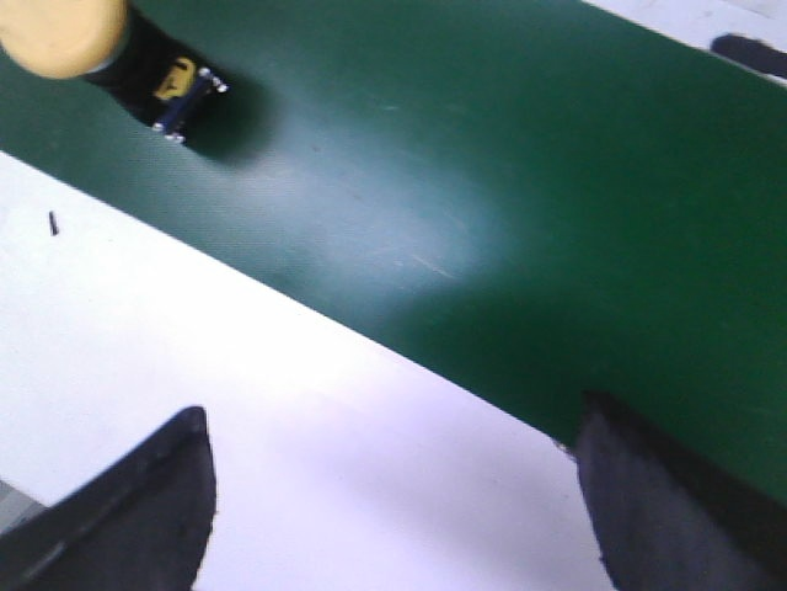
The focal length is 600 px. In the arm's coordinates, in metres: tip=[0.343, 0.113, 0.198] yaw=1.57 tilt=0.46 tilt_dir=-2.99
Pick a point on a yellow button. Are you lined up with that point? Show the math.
Yellow button: pixel (55, 37)
Going straight down, the gripper lands at: (430, 381)
Gap right in the picture ≈ -0.086 m
Gap up in the picture ≈ 0.097 m
Picture right, in the arm's axes = (cos(yaw), sin(yaw)) = (cos(1.57), sin(1.57)) = (0.001, 1.000)
Picture up, in the arm's axes = (-sin(yaw), cos(yaw)) = (-1.000, 0.001)
Move = gap right · picture right + gap up · picture up = -0.086 · (0.001, 1.000) + 0.097 · (-1.000, 0.001) = (-0.097, -0.086) m
Target = tip + move = (0.343, 0.113) + (-0.097, -0.086) = (0.246, 0.027) m
Length of the move = √((-0.097)² + (-0.086)²) = 0.130 m
Lined up (within 0.02 m)? 0.130 ≥ 0.02, so no
